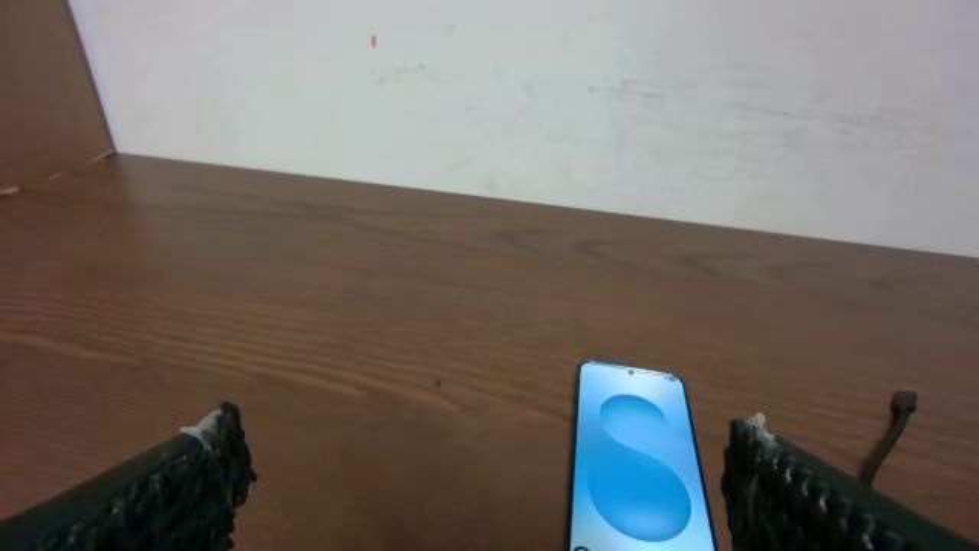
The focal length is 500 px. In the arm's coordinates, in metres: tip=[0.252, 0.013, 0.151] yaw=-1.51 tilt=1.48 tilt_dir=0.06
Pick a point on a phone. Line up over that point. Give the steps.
Phone: at (640, 510)
Spot straight below the gripper: below the image
Offset right in the image ≈ 0.090 m
Offset up in the image ≈ 0.096 m
Image right, in the arm's axes = (cos(yaw), sin(yaw)) = (cos(-1.51), sin(-1.51)) = (0.061, -0.998)
Image up, in the arm's axes = (-sin(yaw), cos(yaw)) = (0.998, 0.061)
Move = offset right × image right + offset up × image up = 0.090 × (0.061, -0.998) + 0.096 × (0.998, 0.061) = (0.101, -0.084) m
Target = tip + move = (0.252, 0.013) + (0.101, -0.084) = (0.353, -0.071) m
Distance to move = √(0.101² + (-0.084)²) = 0.131 m
Lined up already (within 0.02 m)? 0.131 ≥ 0.02, so no
